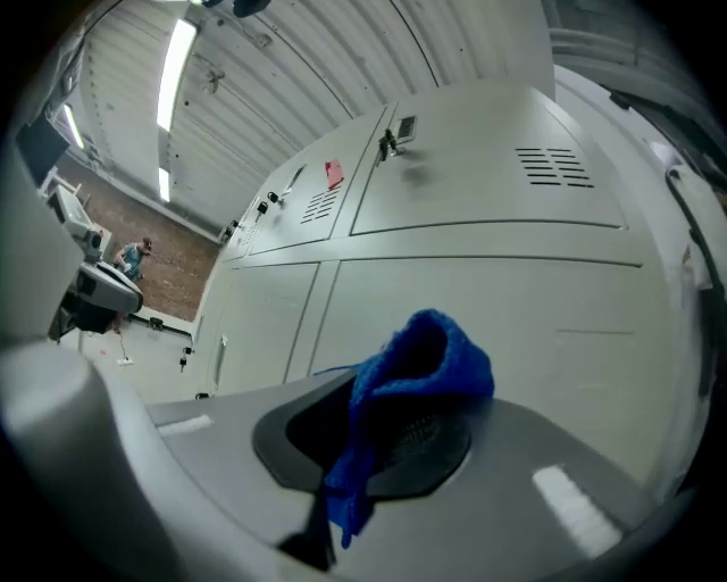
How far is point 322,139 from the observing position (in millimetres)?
419

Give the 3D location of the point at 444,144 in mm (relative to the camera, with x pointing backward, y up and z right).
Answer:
(-160, 172, 96)

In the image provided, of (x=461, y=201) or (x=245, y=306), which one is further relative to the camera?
(x=245, y=306)

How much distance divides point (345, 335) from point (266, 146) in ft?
7.700

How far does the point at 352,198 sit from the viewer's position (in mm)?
206

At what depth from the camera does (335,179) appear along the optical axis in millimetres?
253

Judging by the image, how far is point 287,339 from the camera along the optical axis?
0.174 metres

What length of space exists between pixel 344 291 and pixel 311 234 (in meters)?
0.114

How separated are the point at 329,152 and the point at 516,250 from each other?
1.335 feet

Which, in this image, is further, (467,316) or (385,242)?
(385,242)

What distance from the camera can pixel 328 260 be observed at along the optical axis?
184 mm

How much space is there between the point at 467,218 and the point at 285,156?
7.467 ft

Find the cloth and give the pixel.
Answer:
[416,373]

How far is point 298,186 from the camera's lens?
33.5 cm

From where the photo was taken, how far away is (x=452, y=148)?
0.501ft

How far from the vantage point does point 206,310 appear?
1.359 feet

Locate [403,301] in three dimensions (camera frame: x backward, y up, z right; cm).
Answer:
(-12.5, -1.0, 2.9)

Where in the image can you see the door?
(534, 330)

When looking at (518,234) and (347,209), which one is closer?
(518,234)
